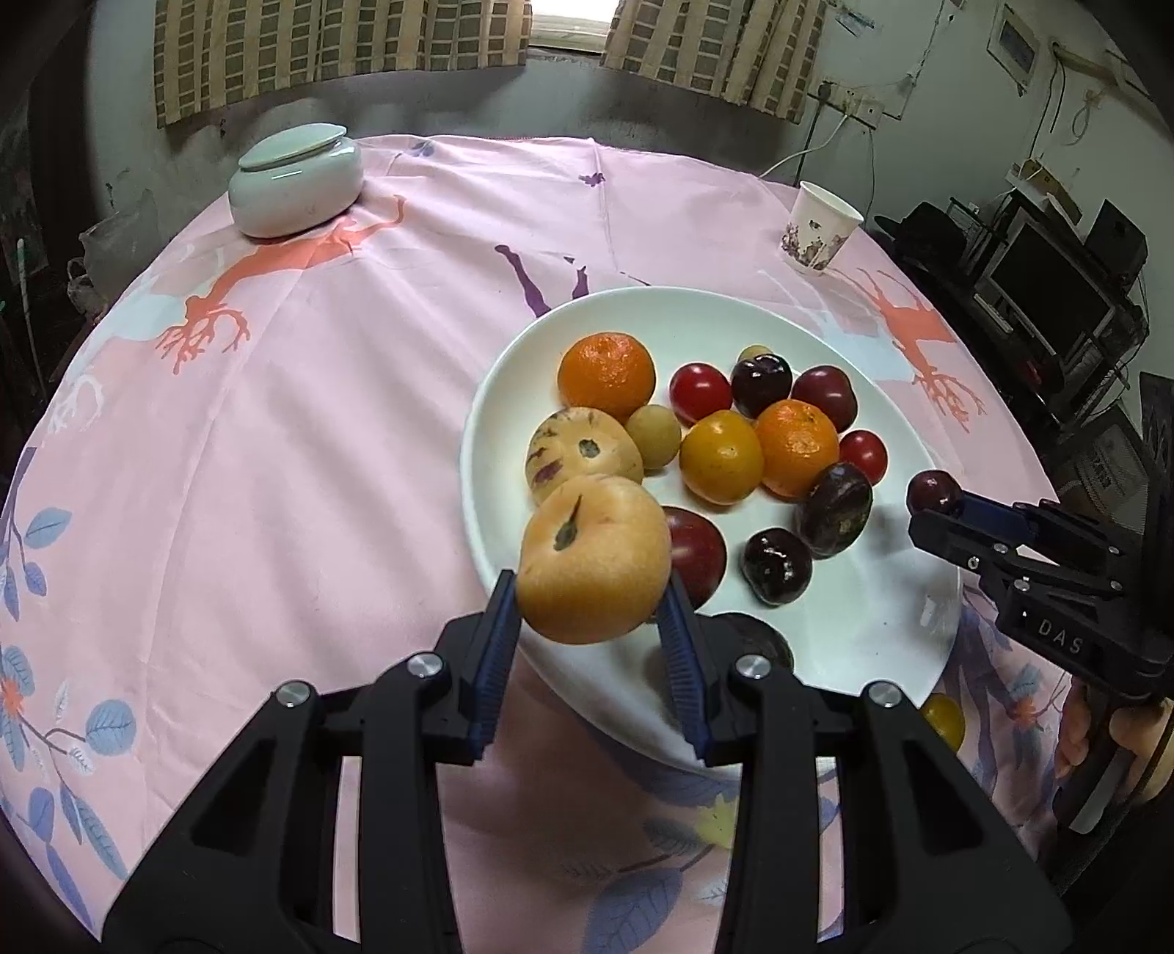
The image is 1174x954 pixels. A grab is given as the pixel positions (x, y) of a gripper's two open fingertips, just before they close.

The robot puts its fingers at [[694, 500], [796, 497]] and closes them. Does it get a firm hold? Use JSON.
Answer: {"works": false, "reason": "misses"}

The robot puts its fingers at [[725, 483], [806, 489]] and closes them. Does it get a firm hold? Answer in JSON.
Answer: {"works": false, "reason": "misses"}

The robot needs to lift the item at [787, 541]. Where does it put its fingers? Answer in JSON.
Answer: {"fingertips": [[729, 526], [800, 625]]}

